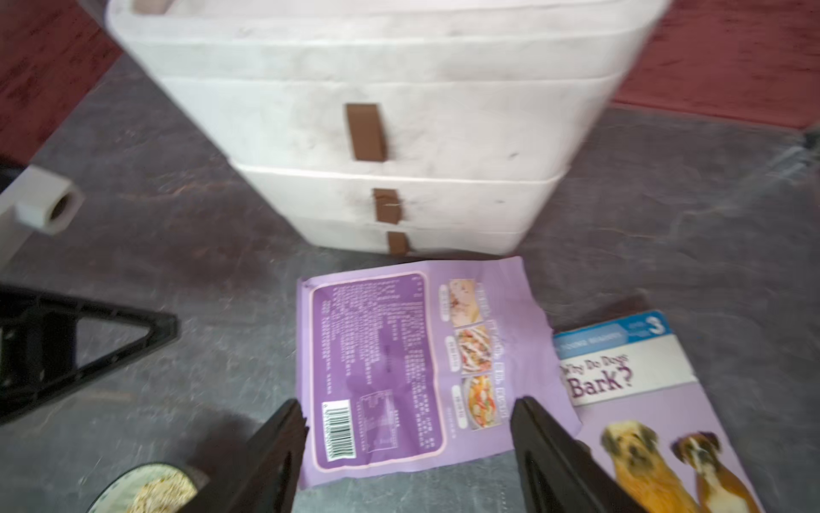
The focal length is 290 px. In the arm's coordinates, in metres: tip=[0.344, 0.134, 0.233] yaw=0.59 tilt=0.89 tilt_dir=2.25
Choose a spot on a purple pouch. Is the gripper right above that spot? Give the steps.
Purple pouch: pixel (425, 343)
Going straight down, the gripper lands at: (427, 400)
Offset right in the image: about 0.001 m
Offset up in the image: about 0.044 m
Image right, in the arm's axes = (cos(yaw), sin(yaw)) = (cos(0.59), sin(0.59)) = (0.831, 0.556)
Image up, in the arm's axes = (-sin(yaw), cos(yaw)) = (-0.556, 0.831)
Move = offset right * image right + offset up * image up = 0.001 * (0.831, 0.556) + 0.044 * (-0.556, 0.831) = (-0.024, 0.037) m
Target = tip + move = (0.344, 0.134) + (-0.024, 0.037) = (0.320, 0.171) m
Distance to move = sqrt((-0.024)^2 + 0.037^2) = 0.044 m
Lined up (within 0.02 m)? 0.044 >= 0.02, so no
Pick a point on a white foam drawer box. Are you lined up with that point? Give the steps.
White foam drawer box: pixel (491, 81)
Going straight down, the gripper lands at: (427, 400)
Offset right in the image: about 0.042 m
Offset up in the image: about 0.136 m
Image right, in the arm's axes = (cos(yaw), sin(yaw)) = (cos(0.59), sin(0.59)) = (0.831, 0.556)
Image up, in the arm's axes = (-sin(yaw), cos(yaw)) = (-0.556, 0.831)
Move = offset right * image right + offset up * image up = 0.042 * (0.831, 0.556) + 0.136 * (-0.556, 0.831) = (-0.041, 0.136) m
Target = tip + move = (0.344, 0.134) + (-0.041, 0.136) = (0.303, 0.270) m
Distance to move = sqrt((-0.041)^2 + 0.136^2) = 0.142 m
Lined up (within 0.02 m)? 0.142 >= 0.02, so no
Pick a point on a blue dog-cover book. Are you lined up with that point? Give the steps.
Blue dog-cover book: pixel (653, 435)
Going straight down, the gripper lands at: (427, 400)
Offset right in the image: about 0.201 m
Offset up in the image: about -0.025 m
Image right, in the arm's axes = (cos(yaw), sin(yaw)) = (cos(0.59), sin(0.59)) = (0.831, 0.556)
Image up, in the arm's axes = (-sin(yaw), cos(yaw)) = (-0.556, 0.831)
Move = offset right * image right + offset up * image up = 0.201 * (0.831, 0.556) + (-0.025) * (-0.556, 0.831) = (0.181, 0.091) m
Target = tip + move = (0.344, 0.134) + (0.181, 0.091) = (0.525, 0.225) m
Distance to move = sqrt(0.181^2 + 0.091^2) = 0.203 m
Lined up (within 0.02 m)? 0.203 >= 0.02, so no
